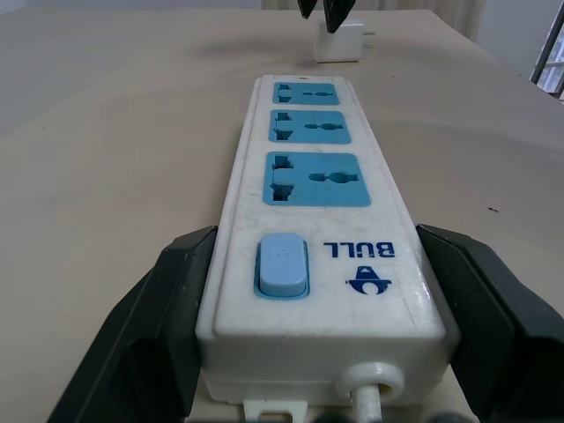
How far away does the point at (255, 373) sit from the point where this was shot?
Roughly 7.8 cm
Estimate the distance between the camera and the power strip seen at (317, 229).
Roughly 9.5 cm
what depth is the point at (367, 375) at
Roughly 7.4 cm
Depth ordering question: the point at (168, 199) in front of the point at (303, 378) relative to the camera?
No
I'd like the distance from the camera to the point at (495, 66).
Roughly 31.0 cm
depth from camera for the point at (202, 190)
Roughly 17.2 cm
